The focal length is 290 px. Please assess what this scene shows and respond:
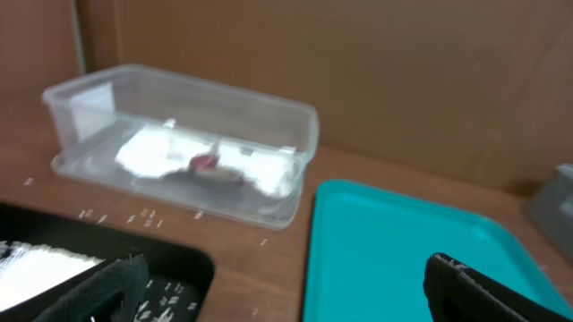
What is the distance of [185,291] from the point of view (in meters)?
0.262

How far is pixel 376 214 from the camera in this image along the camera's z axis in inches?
17.13

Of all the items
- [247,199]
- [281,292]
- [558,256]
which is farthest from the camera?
[558,256]

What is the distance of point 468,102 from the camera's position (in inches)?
21.11

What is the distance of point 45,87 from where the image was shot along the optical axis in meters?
0.595

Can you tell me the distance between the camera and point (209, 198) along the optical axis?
1.263 ft

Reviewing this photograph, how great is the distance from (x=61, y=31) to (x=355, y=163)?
0.667 metres

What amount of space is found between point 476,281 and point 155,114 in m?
0.530

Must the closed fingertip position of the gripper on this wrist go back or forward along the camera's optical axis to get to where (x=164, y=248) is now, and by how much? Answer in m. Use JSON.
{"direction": "forward", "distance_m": 0.163}

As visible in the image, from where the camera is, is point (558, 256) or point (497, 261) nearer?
point (497, 261)

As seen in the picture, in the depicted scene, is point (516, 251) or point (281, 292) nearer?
point (281, 292)

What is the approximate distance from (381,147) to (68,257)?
0.533 m

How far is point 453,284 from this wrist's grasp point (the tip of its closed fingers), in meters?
0.050

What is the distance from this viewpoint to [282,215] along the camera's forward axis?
1.238 ft

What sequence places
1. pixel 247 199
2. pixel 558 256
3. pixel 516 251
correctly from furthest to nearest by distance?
pixel 558 256, pixel 516 251, pixel 247 199

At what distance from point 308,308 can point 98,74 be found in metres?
0.409

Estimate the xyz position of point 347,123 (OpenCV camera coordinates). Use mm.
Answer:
(122, -77, 587)

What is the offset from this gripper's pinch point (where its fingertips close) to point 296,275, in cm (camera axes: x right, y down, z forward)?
(1.1, 8.7, 21.4)

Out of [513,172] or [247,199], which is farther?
[513,172]

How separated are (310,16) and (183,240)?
0.418m

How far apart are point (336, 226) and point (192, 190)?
0.651 feet

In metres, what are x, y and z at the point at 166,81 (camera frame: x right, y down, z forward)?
(-0.198, -0.131, 0.473)

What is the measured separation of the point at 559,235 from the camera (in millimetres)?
470

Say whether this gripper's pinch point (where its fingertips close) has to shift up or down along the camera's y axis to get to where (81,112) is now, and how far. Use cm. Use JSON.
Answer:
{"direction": "up", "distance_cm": 9.1}

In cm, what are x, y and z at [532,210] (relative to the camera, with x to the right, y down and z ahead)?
(45.1, 8.9, 53.0)

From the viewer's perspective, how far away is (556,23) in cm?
46.3

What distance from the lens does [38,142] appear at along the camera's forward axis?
0.416 metres
